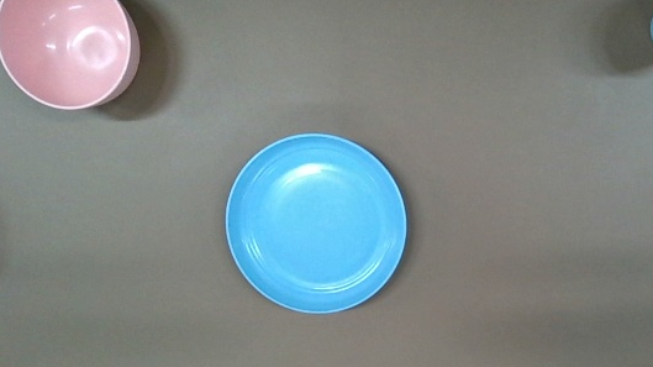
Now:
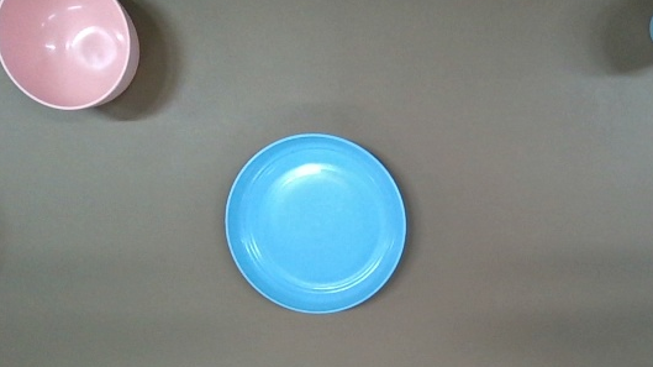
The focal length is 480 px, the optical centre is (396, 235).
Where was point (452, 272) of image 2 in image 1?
[452, 272]
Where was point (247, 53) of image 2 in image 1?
[248, 53]
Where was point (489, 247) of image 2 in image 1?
[490, 247]
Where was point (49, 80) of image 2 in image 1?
[50, 80]
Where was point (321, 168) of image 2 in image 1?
[322, 168]
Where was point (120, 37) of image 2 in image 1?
[121, 37]
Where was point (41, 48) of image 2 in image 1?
[42, 48]
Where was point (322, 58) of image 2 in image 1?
[323, 58]
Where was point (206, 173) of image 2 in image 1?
[207, 173]
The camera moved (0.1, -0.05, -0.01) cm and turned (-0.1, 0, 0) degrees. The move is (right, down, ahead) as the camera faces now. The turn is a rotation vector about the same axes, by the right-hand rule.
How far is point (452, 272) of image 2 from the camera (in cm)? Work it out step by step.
Same point in image 1: (452, 272)
Lens distortion: small
Without the rotation = (452, 272) rotated by (0.1, 0, 0) degrees = (452, 271)
Disparity in y = 271 - 272 = -1 px, too small to triangulate
Depth: about 54.7 cm
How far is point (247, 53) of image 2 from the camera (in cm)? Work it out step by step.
Same point in image 1: (248, 53)
Lens distortion: small
Without the rotation = (248, 53) rotated by (0.1, 0, 0) degrees = (248, 52)
Disparity in x = 248 - 247 = 1 px, too small to triangulate
Depth: about 51.7 cm
